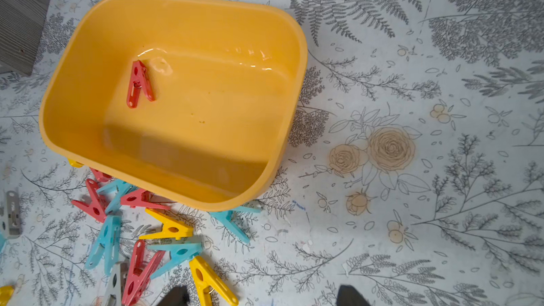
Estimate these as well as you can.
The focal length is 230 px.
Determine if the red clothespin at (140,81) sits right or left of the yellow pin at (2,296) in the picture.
right
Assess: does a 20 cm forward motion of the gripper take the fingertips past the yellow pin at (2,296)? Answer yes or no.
yes
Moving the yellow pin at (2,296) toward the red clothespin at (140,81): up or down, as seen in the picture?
up
